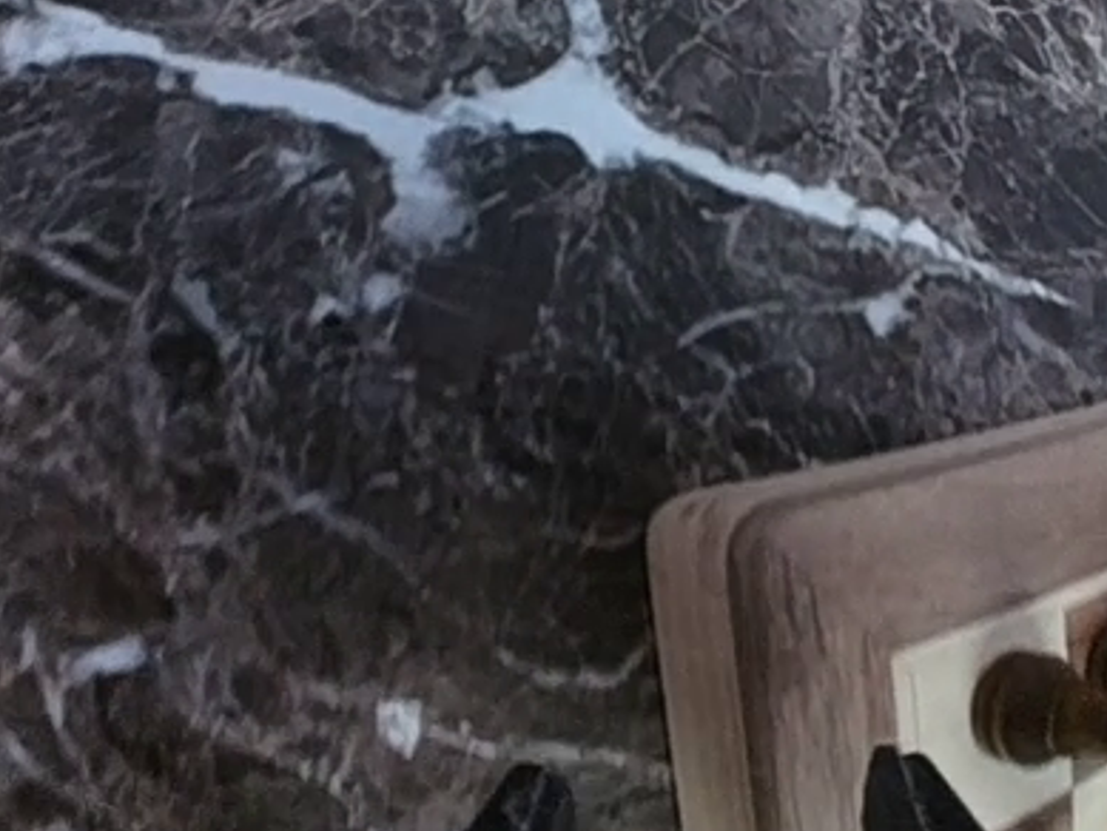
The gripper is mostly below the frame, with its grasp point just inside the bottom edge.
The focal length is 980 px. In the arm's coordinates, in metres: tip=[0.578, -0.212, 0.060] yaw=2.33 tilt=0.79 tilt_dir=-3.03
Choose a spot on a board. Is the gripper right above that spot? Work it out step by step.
Board: at (832, 601)
Spot straight below the gripper: (587, 729)
Offset right in the picture ≈ 0.021 m
Offset up in the picture ≈ 0.019 m
Picture right, in the arm's axes = (cos(yaw), sin(yaw)) = (cos(2.33), sin(2.33)) = (-0.688, 0.725)
Picture up, in the arm's axes = (-sin(yaw), cos(yaw)) = (-0.725, -0.688)
Move = offset right · picture right + offset up · picture up = 0.021 · (-0.688, 0.725) + 0.019 · (-0.725, -0.688) = (-0.028, 0.002) m
Target = tip + move = (0.578, -0.212) + (-0.028, 0.002) = (0.550, -0.210) m
Distance to move = √((-0.028)² + 0.002²) = 0.028 m
Lined up (within 0.02 m)? 0.028 ≥ 0.02, so no
